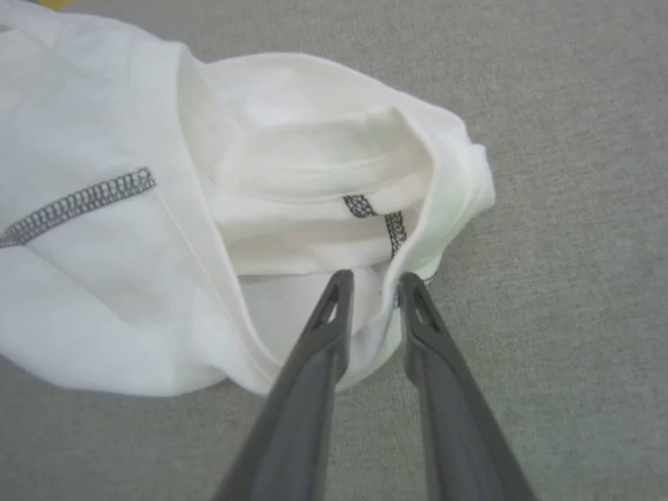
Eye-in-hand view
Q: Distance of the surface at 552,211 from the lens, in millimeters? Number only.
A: 129
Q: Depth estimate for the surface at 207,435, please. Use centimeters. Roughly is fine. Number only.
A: 13
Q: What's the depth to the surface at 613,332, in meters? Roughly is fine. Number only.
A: 0.12
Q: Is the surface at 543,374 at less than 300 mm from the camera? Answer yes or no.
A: Yes
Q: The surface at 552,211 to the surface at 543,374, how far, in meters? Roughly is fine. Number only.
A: 0.06
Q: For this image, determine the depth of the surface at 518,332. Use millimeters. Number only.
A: 126
